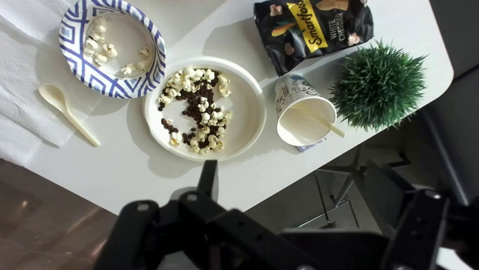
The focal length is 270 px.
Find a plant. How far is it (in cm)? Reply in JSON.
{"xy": [380, 86], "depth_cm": 38.3}
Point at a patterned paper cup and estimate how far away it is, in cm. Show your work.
Pixel: (288, 93)
Edge pixels: (290, 73), (315, 145)
Span in the image = √((315 - 290)² + (145 - 73)²) = 76 px
Real span ≈ 12.8 cm
Depth = focal length · real span / span in the image = 270 · 12.8 / 76 = 45.5 cm
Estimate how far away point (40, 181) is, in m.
1.518
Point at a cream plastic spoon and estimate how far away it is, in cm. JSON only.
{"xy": [56, 98], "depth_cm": 47.5}
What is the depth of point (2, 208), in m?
1.605
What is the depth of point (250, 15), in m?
0.420
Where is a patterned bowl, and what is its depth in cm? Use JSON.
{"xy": [112, 86], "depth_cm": 44.7}
